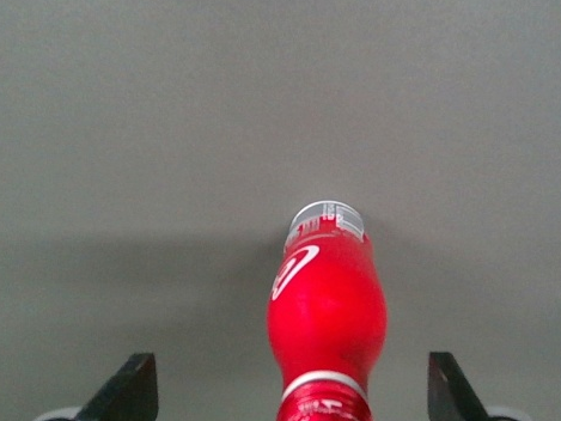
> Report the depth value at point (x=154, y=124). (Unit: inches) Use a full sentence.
Measured from the camera, point (x=154, y=124) is 11.3 inches away.
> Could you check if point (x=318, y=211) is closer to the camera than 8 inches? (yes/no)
no
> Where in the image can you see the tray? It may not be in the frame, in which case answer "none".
none
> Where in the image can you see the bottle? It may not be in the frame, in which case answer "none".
(x=325, y=348)
